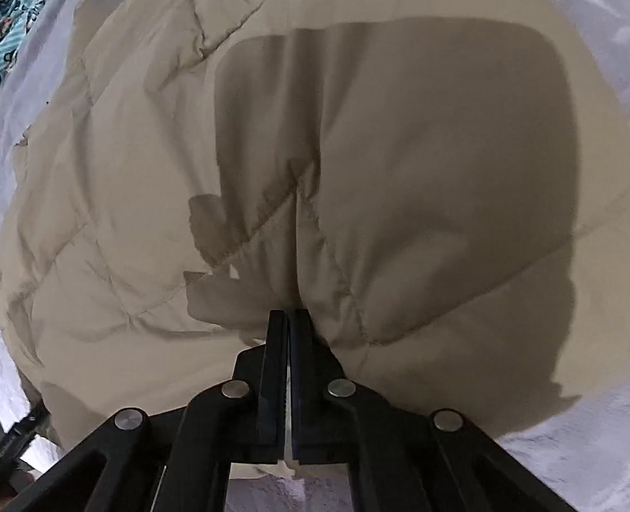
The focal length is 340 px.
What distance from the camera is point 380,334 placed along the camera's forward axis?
0.11 meters

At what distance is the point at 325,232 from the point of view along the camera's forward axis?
0.387 feet

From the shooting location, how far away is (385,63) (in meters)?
0.10

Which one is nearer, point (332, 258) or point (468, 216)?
point (468, 216)

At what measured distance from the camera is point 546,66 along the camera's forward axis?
78 mm

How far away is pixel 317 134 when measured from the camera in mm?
116

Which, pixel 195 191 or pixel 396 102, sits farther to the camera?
pixel 195 191

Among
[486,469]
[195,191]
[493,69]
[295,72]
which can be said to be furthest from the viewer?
[195,191]

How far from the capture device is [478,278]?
0.325 ft

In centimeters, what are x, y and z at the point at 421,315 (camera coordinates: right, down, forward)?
(3.4, 1.9, 10.7)

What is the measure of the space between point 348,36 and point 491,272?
0.300 ft

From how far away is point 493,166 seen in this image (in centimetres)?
9.0

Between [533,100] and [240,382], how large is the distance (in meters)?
0.12

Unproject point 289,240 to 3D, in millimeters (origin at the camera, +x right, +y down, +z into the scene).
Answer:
(-9, -5, 123)

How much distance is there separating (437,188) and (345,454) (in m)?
0.08

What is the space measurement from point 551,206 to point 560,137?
2.1 cm

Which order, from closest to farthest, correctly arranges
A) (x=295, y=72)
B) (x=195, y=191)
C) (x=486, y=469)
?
(x=486, y=469)
(x=295, y=72)
(x=195, y=191)

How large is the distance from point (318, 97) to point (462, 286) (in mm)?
78

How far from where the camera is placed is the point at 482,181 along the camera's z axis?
0.09 metres

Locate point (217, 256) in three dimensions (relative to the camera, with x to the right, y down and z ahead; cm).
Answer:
(-4.0, 0.0, 13.8)

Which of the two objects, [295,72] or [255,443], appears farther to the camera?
[295,72]

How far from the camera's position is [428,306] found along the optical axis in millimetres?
105

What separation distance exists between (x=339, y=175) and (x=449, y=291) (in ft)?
0.17
